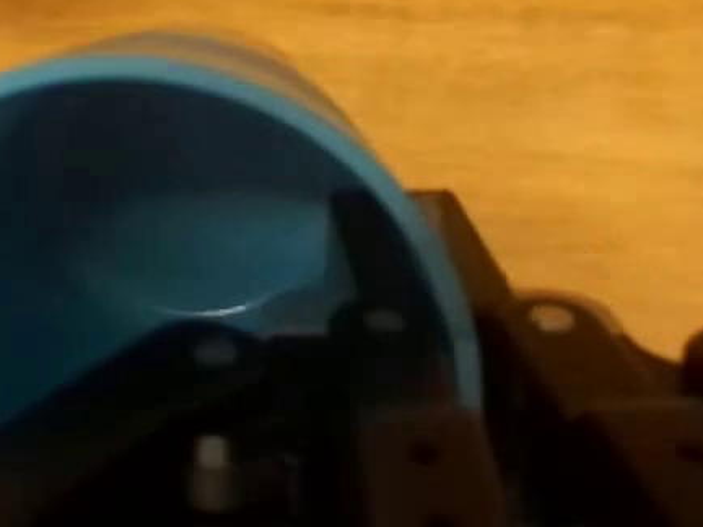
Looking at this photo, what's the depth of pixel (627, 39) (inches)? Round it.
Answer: ~12 in
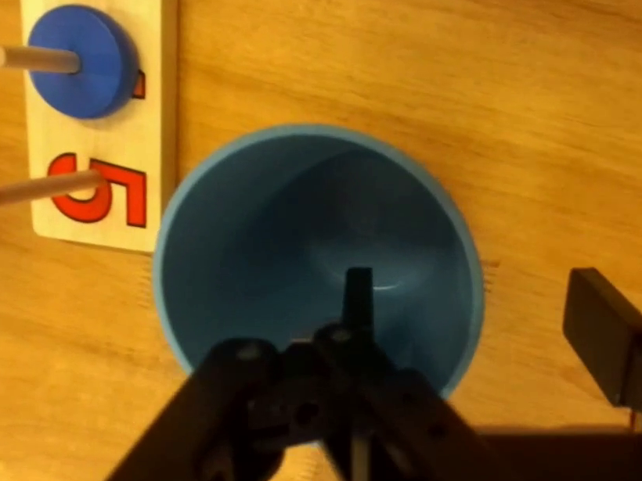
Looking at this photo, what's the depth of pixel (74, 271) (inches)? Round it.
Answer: ~10 in
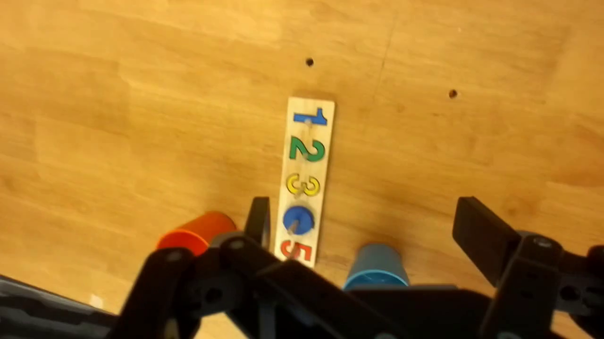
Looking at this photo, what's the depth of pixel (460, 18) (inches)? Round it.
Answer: ~14 in
